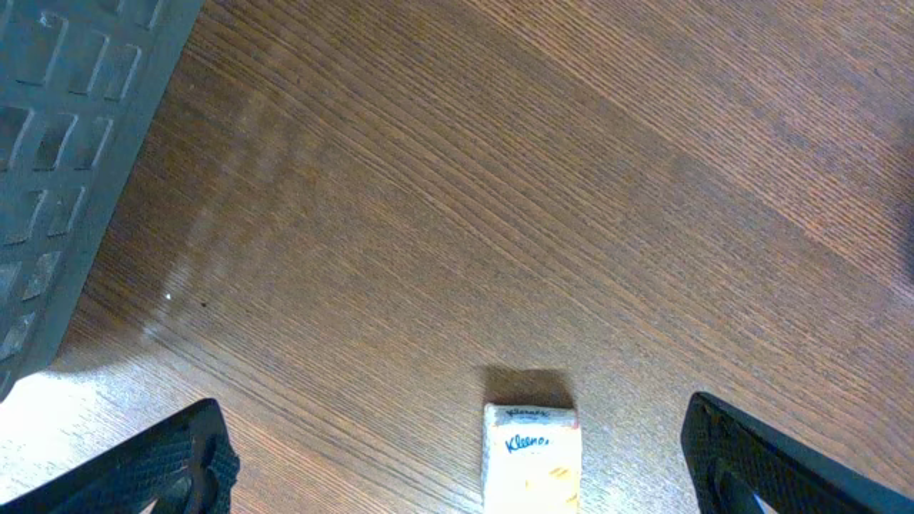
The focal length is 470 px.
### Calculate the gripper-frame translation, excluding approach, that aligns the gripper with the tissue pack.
Approximately 1.7 inches right and 5.6 inches down.

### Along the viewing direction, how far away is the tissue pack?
Around 10.3 inches.

